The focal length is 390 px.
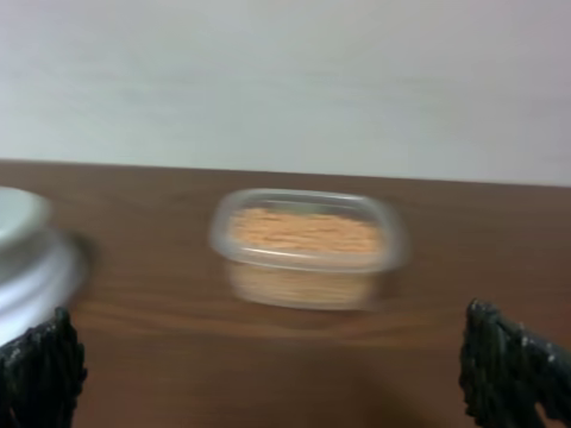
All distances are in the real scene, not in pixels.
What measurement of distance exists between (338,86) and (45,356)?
54.4 cm

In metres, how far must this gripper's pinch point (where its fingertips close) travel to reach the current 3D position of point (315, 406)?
0.209

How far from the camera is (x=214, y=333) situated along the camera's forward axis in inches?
12.87

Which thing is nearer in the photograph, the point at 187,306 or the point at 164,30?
the point at 187,306

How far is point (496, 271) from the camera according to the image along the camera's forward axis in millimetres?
423

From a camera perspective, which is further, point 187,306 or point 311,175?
point 311,175

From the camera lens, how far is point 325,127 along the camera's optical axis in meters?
0.594

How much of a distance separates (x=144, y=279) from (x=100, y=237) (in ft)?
0.346

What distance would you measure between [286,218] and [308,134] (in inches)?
9.67

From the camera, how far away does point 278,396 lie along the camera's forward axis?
28.0 cm

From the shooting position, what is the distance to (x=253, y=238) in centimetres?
35.8

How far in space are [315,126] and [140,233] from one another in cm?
30.3

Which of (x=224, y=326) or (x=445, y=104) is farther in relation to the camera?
(x=445, y=104)

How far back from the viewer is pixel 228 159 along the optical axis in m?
0.618

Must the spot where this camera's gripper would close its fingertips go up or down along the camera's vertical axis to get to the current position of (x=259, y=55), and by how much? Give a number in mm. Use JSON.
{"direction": "up", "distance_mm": 259}

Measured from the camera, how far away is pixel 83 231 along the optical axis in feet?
1.483

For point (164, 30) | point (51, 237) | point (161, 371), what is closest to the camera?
point (161, 371)

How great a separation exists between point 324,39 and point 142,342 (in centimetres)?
44.6

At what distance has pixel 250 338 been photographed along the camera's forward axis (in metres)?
0.325

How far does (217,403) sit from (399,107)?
477 mm

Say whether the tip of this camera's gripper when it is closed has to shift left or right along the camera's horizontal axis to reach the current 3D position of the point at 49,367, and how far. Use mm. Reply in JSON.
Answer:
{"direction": "left", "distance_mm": 47}

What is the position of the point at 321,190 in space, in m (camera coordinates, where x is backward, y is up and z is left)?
(-0.576, 0.034, -0.053)

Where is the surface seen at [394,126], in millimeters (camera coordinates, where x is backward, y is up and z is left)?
(-594, 133, -164)

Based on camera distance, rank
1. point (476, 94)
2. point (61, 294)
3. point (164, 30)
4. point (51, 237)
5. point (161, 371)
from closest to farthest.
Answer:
point (161, 371)
point (61, 294)
point (51, 237)
point (164, 30)
point (476, 94)

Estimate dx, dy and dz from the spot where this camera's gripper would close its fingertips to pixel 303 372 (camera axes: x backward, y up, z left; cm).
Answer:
(-20.4, -8.8, -1.9)

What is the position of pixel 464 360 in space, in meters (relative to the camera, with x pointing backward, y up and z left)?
(-0.093, -0.035, -0.042)

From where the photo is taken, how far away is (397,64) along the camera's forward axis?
0.551m
